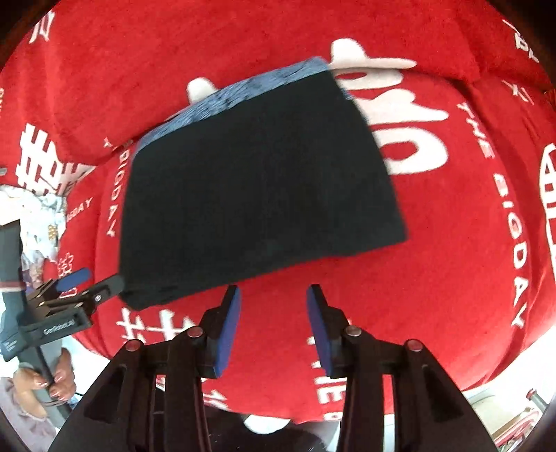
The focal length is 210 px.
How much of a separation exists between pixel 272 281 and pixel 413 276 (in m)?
0.155

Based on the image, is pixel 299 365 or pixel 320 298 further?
pixel 299 365

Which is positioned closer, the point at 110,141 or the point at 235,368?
the point at 235,368

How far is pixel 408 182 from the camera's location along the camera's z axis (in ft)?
0.658

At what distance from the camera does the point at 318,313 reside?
0.096 meters

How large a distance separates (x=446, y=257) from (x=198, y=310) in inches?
11.81

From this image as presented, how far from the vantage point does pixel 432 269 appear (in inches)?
7.13

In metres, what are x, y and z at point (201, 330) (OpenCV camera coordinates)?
(-0.030, 0.039, 0.081)

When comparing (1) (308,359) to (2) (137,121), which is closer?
(1) (308,359)

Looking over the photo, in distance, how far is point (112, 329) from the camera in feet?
0.949

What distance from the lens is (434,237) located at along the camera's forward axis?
18.5 cm

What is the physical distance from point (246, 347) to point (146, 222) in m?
0.190

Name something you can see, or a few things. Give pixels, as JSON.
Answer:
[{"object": "pants", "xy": [257, 187]}]

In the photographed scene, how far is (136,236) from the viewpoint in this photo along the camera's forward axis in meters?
0.228

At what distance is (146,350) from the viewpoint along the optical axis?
0.070 metres

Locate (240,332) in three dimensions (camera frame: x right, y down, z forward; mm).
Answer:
(-36, 109, 224)

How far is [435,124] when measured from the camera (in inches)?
7.57

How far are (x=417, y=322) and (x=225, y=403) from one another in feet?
0.833
